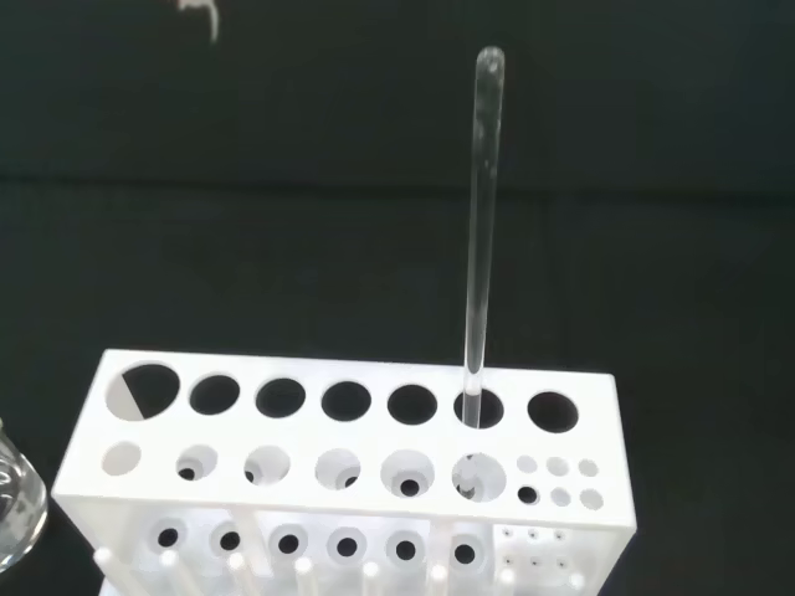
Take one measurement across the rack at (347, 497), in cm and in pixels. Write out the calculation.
Actual size ≈ 22.6 cm
Opposite edges: (59, 472), (627, 472)
Size in pixels = 627 − 59 = 568 px
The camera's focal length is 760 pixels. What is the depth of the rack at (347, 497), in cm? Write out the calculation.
Distance = focal length × actual size / size in pixels = 760 × 22.6 / 568 = 30.2 cm
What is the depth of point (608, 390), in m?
0.328
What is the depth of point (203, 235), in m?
0.509
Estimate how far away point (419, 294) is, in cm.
47.6
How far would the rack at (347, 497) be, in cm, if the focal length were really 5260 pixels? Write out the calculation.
Distance = focal length × actual size / size in pixels = 5260 × 22.6 / 568 = 209.3 cm
